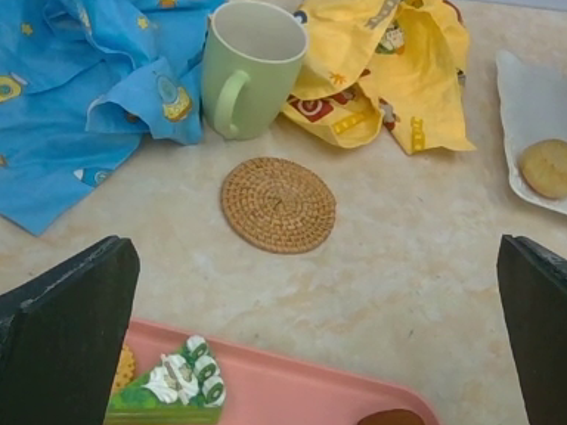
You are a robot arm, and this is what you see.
The offset in depth of the spot at pixel x=164, y=11 relative to the spot at pixel x=229, y=89 is 169 mm.
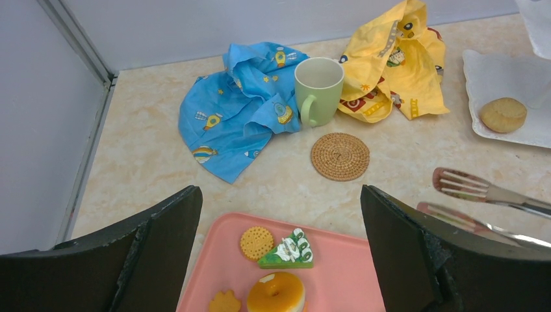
The offset in depth of the spot at pixel x=475, y=77 relative to the spot at pixel x=316, y=204 is 124 mm.
